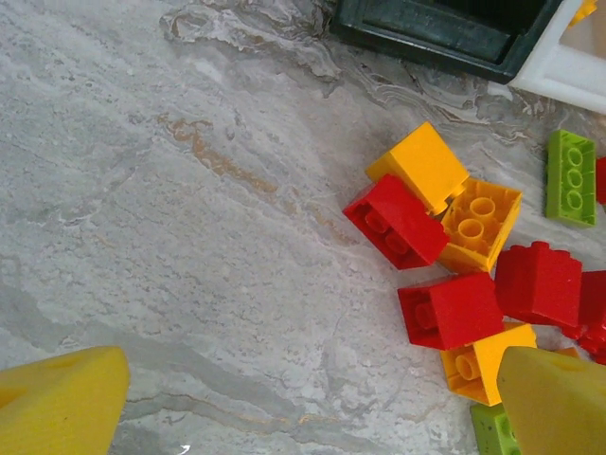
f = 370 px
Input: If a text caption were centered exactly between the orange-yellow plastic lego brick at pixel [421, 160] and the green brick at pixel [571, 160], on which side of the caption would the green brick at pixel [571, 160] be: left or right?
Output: Right.
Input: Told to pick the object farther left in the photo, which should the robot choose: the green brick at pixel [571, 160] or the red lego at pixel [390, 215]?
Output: The red lego.
